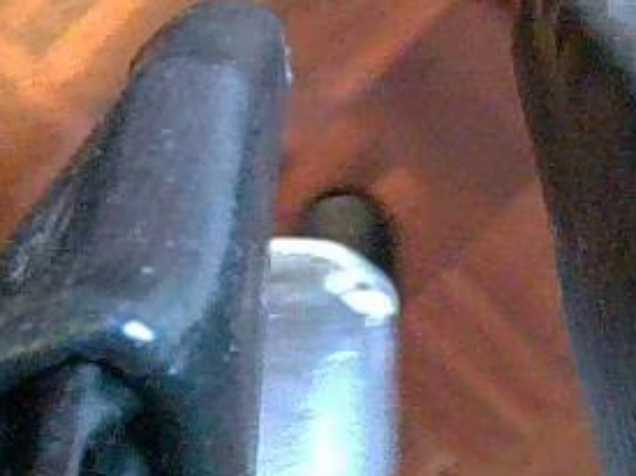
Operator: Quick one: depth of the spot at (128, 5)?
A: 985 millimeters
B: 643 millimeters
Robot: B: 643 millimeters
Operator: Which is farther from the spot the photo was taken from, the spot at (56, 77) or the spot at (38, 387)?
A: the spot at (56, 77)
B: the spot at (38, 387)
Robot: A: the spot at (56, 77)
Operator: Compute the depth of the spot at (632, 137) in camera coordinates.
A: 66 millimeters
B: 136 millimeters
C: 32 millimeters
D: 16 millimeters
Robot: A: 66 millimeters
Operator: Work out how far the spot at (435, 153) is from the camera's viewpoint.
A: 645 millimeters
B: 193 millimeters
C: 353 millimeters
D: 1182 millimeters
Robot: A: 645 millimeters
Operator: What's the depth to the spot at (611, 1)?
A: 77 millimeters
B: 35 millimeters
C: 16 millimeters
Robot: A: 77 millimeters
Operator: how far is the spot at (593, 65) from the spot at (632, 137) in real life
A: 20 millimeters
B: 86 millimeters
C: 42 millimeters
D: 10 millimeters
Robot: D: 10 millimeters
